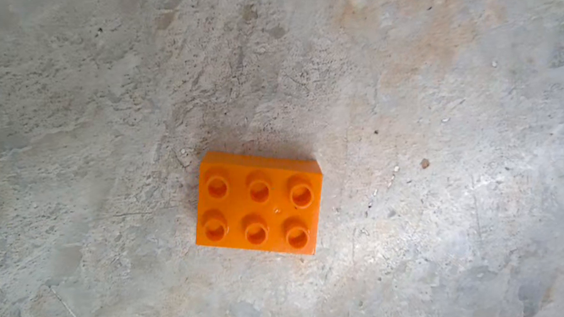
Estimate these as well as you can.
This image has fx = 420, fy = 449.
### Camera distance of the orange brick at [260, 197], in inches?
around 6.3 inches

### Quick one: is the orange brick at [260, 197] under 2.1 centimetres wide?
no

